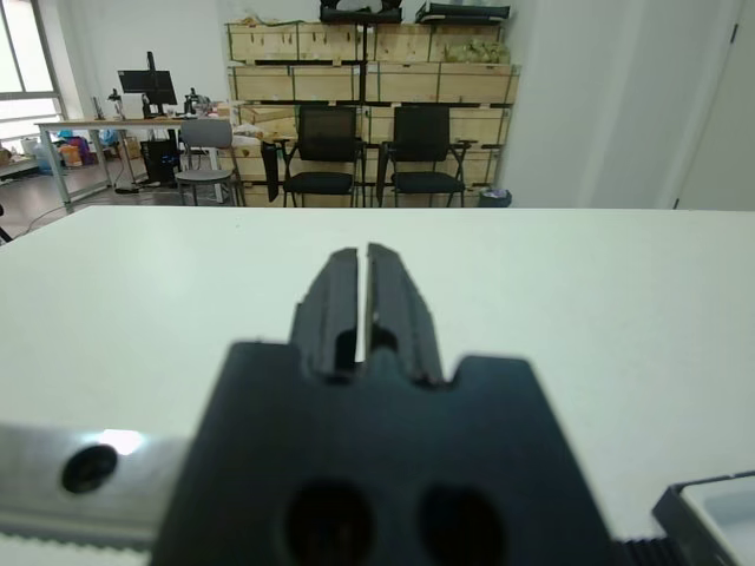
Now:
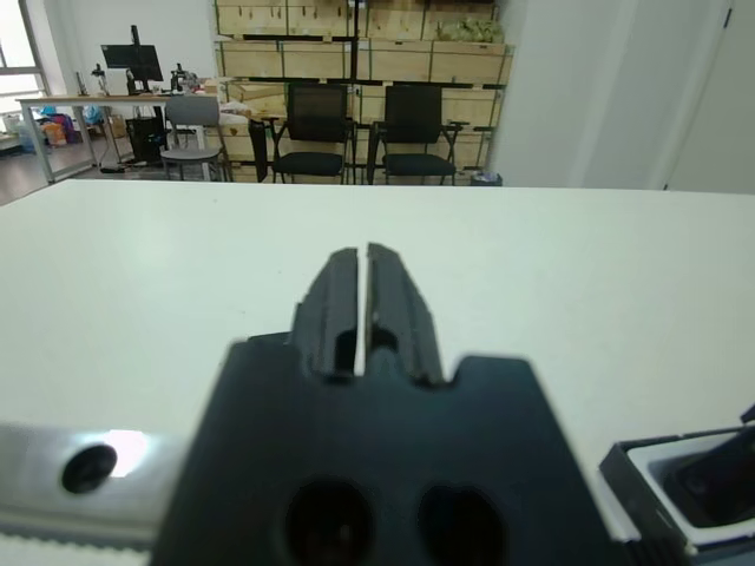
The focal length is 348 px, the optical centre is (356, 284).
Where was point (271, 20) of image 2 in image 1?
[283, 46]
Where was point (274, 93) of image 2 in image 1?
[285, 116]
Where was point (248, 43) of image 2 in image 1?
[260, 68]
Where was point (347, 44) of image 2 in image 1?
[356, 67]
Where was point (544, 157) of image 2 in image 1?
[553, 173]
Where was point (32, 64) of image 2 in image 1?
[50, 89]
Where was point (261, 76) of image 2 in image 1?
[272, 99]
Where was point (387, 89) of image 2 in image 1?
[396, 109]
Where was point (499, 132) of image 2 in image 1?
[507, 149]
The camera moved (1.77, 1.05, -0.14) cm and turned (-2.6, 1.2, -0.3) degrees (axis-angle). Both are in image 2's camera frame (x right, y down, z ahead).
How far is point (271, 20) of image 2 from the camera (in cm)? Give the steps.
Match in image 1: (283, 46)
Lens distortion: small
With the camera's turn undone = (283, 46) rotated by (2.6, -1.2, 0.3) degrees = (274, 20)
Shift in x = 274 - 271 = 3 px, too small to triangulate
Depth ≈ 256.3 cm
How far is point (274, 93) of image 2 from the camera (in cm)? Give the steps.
Match in image 1: (285, 116)
Lens distortion: small
With the camera's turn undone = (285, 116) rotated by (2.6, -1.2, 0.3) degrees = (277, 95)
Shift in x = 277 - 274 = 3 px, too small to triangulate
Depth ≈ 270.1 cm
